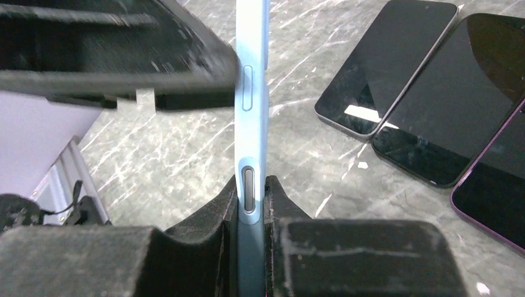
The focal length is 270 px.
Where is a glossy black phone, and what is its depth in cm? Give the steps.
Location: (465, 94)
Endpoints: (425, 68), (502, 125)
Size in the image = √((502 − 425)² + (125 − 68)²) = 96 px
True size ≈ 7.3 cm
Depth = focal length × true size / size in the image = 270 × 7.3 / 96 = 20.5 cm
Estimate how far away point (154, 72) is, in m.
0.10
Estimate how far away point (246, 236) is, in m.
0.11
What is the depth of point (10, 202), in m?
0.29
